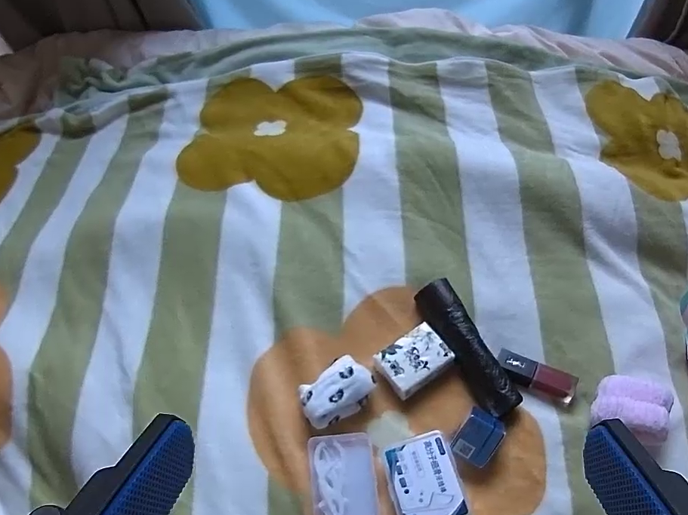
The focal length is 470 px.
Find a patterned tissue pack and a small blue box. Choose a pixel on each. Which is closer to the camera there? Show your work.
Patterned tissue pack: pixel (414, 361), depth: about 42.6 cm
Small blue box: pixel (478, 440), depth: about 37.4 cm
Compare the depths: 37.4 < 42.6
Closer to the camera: small blue box
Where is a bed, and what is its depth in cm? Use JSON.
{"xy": [103, 249], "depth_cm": 48.4}
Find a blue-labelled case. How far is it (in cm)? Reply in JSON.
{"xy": [427, 494], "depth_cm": 34.7}
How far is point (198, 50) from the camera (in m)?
0.722
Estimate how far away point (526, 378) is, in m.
0.427
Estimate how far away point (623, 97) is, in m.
0.609
